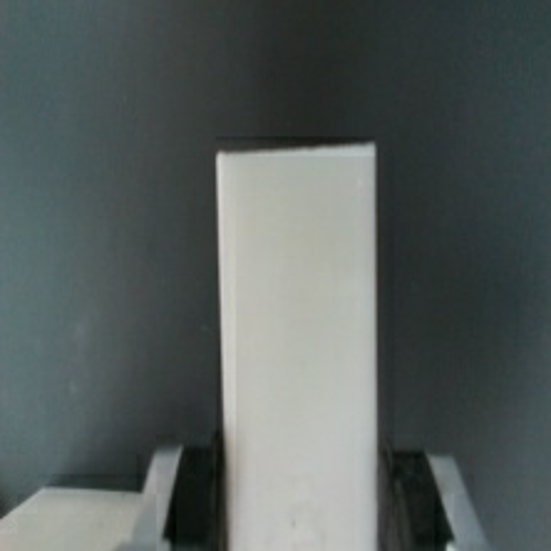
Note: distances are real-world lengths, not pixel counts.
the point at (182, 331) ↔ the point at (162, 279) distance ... 2 cm.
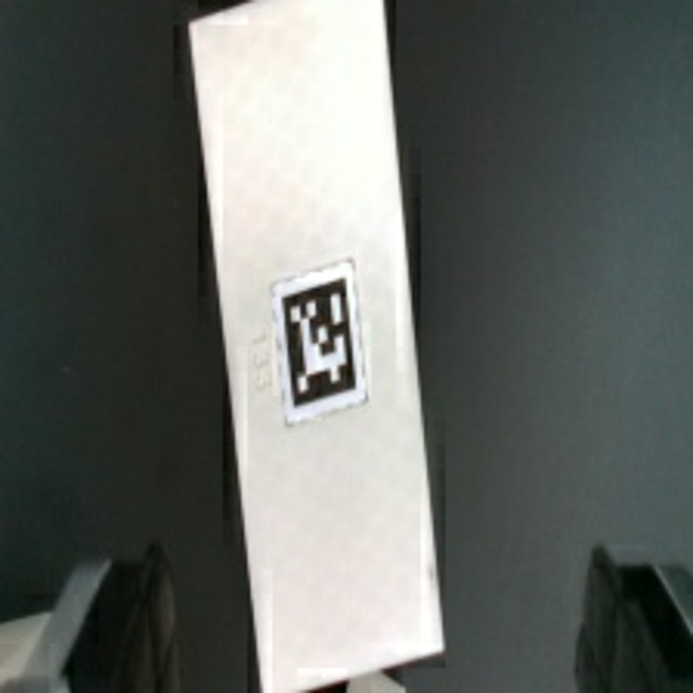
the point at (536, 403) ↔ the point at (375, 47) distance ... 9 cm.
